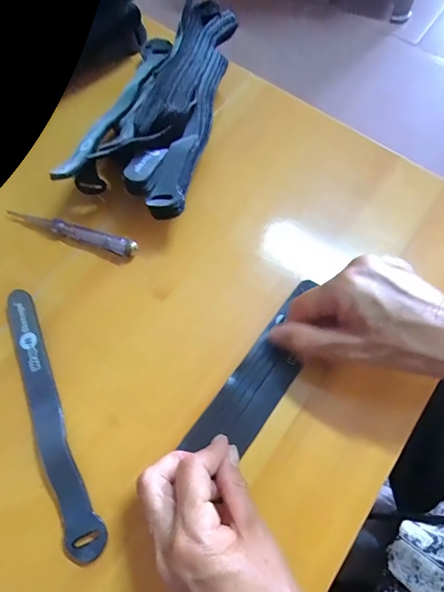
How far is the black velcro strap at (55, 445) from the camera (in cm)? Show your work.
Opposite edges: (16, 290), (92, 561)
Physical size across the line of sight ≈ 20.4 cm
Size in pixels = √((92 − 16)² + (561 − 290)²) = 281 px
Focal length ≈ 370 px
Depth = focal length × physical size ÷ size in pixels = 370 × 20.4 ÷ 281 = 26.9 cm
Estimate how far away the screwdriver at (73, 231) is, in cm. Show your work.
Opposite edges: (7, 215), (137, 250)
Physical size across the line of sight ≈ 11.7 cm
Size in pixels = √((137 − 7)² + (250 − 215)²) = 135 px
Depth = focal length × physical size ÷ size in pixels = 370 × 11.7 ÷ 135 = 32.1 cm
